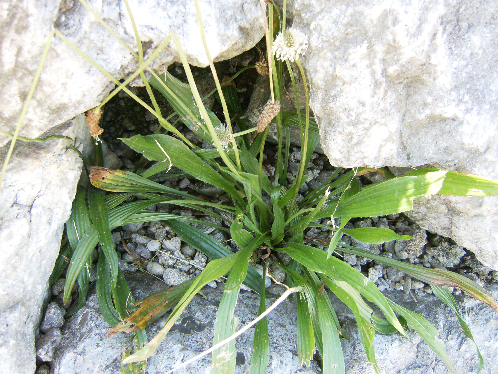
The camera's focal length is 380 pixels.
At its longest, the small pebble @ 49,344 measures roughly 32mm.
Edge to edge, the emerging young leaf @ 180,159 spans 15mm.
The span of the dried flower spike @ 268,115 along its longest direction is 22mm.
